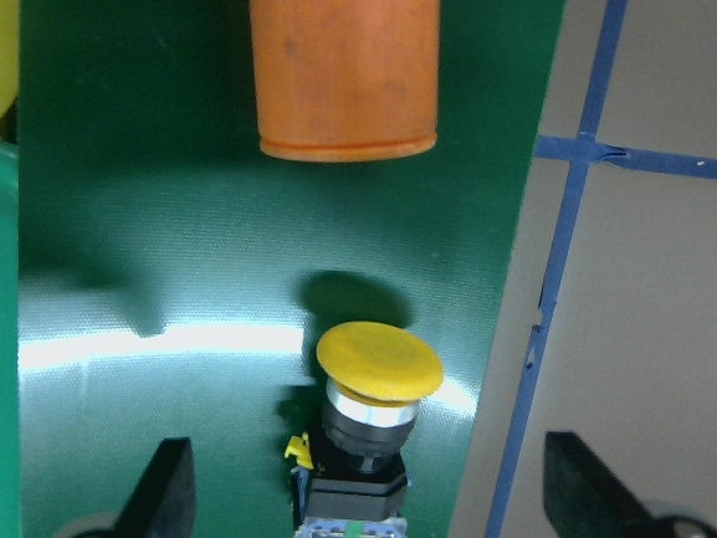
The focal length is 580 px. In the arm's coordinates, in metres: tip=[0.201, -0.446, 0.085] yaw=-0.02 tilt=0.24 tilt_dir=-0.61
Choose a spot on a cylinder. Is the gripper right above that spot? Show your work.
Cylinder: at (342, 10)
Going straight down, the gripper lands at: (351, 420)
Offset right in the image ≈ -0.007 m
Offset up in the image ≈ 0.113 m
Image right, in the arm's axes = (cos(yaw), sin(yaw)) = (cos(-0.02), sin(-0.02)) = (1.000, -0.020)
Image up, in the arm's axes = (-sin(yaw), cos(yaw)) = (0.020, 1.000)
Move = offset right · image right + offset up · image up = -0.007 · (1.000, -0.020) + 0.113 · (0.020, 1.000) = (-0.005, 0.113) m
New position = tip + move = (0.201, -0.446) + (-0.005, 0.113) = (0.196, -0.333) m
Length of the move = √((-0.005)² + 0.113²) = 0.113 m
Lined up (within 0.02 m)? 0.113 ≥ 0.02, so no
